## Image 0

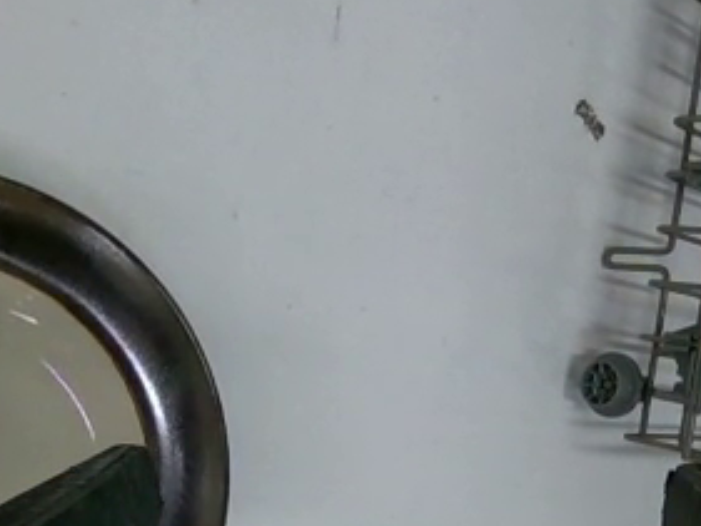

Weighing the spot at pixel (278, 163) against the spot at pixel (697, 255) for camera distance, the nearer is the spot at pixel (278, 163).
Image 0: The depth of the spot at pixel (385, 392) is 45.6 centimetres.
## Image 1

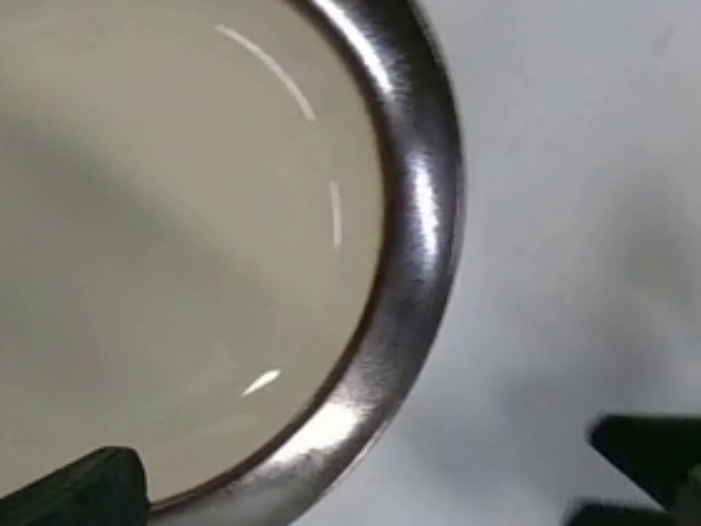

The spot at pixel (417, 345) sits 35.5 centimetres from the camera.
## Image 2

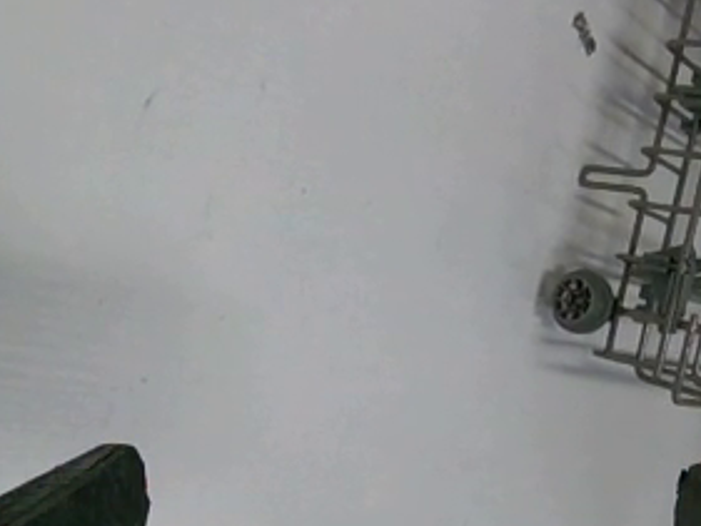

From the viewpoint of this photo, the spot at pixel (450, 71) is 45.8 centimetres away.
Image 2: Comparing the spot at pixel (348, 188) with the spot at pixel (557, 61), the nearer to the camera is the spot at pixel (348, 188).
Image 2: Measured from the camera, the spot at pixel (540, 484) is 59.4 centimetres away.
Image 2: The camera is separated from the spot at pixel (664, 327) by 49.7 centimetres.
